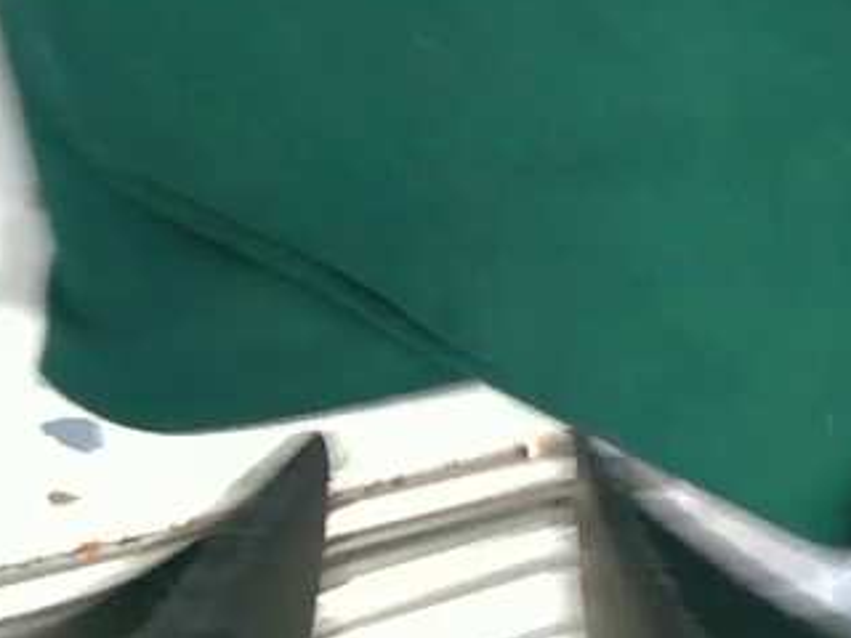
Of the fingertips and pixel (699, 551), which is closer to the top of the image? The fingertips are nearer the top of the image than pixel (699, 551).
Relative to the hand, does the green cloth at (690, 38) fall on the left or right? Should be right.
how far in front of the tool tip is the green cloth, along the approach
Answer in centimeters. Around 11.1 cm to go.
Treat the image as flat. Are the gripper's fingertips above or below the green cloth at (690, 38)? The gripper's fingertips appear below the green cloth at (690, 38) in the image.
